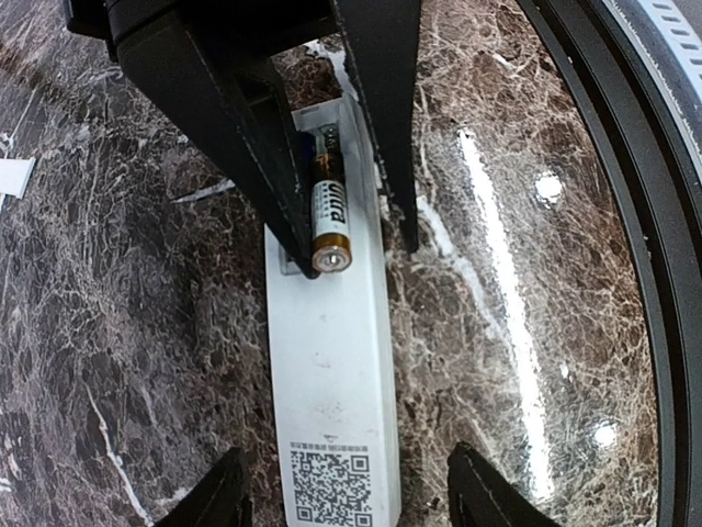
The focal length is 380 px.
Looking at this photo, is the spot at (595, 481) farther from the camera than the spot at (554, 63)? Answer: no
the camera and the spot at (146, 461) less than 20 cm apart? Answer: yes
How far away from the viewer does the spot at (351, 449) sit, in centimetres? Answer: 10.1 cm
Estimate the distance that separates the spot at (586, 372) and the spot at (595, 481). Answer in centimetres. Answer: 4.6 cm
What is the distance between the spot at (146, 461) and the spot at (351, 449), measured point to point, in centimetres? Answer: 9.7 cm
